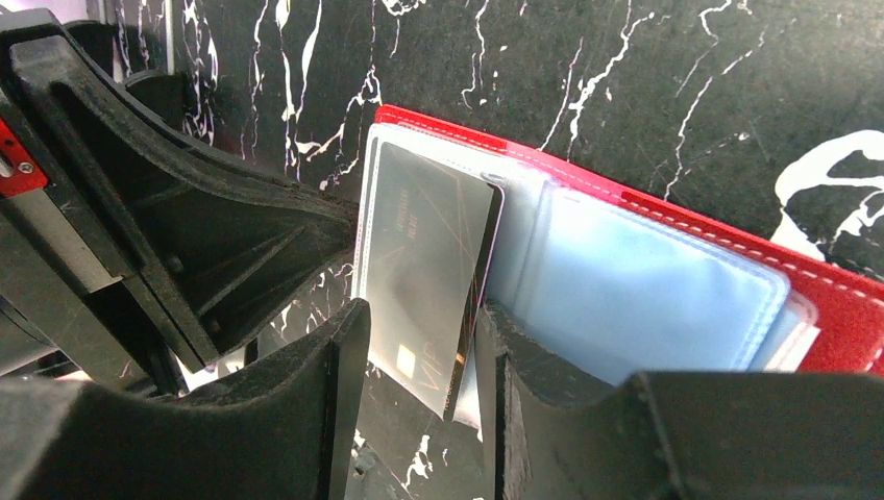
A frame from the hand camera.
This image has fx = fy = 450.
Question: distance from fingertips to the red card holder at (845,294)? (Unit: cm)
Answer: 10.8 cm

